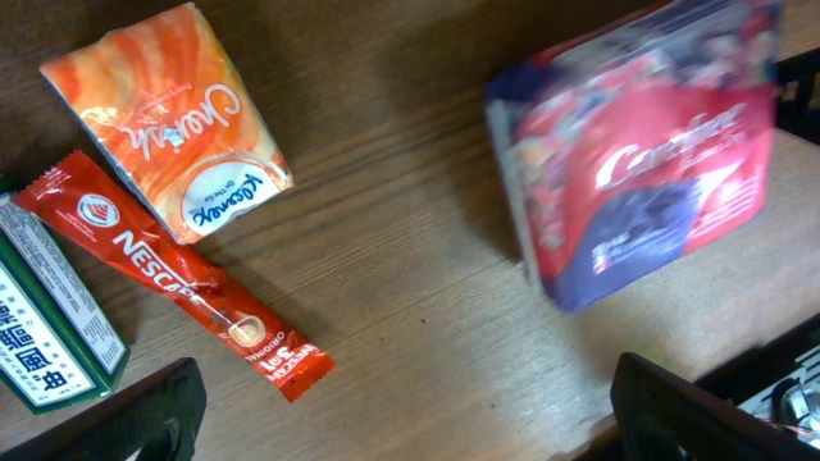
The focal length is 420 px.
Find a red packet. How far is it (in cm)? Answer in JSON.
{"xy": [74, 197], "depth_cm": 15.9}
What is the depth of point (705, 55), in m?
0.181
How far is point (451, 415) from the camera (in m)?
0.297
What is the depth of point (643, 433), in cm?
8.4
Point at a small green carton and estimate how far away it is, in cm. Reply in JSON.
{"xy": [64, 350], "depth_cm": 16.6}
